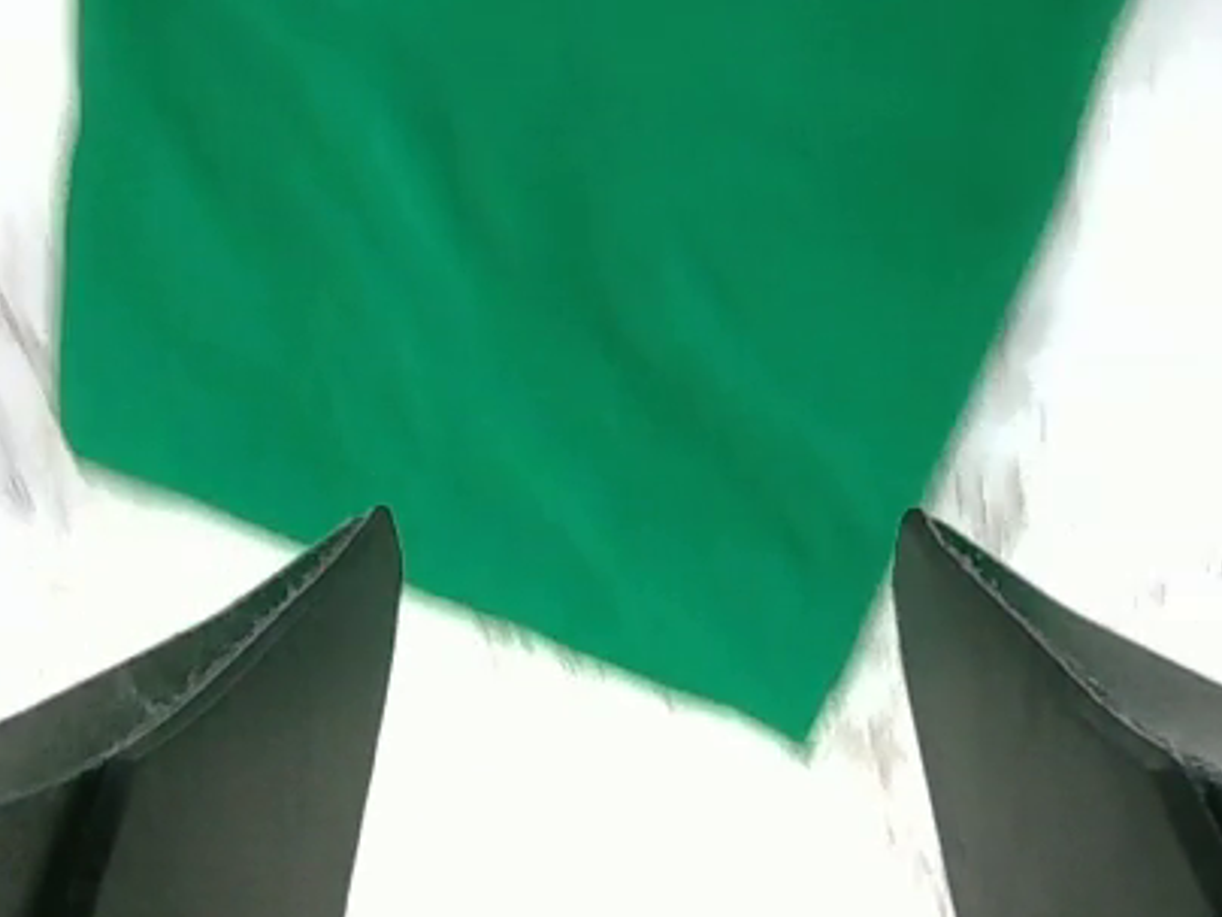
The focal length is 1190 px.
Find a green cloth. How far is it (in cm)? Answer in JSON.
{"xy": [594, 37], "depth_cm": 24.0}
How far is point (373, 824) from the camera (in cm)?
34.1
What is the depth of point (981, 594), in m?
0.11
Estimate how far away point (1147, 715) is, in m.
0.08
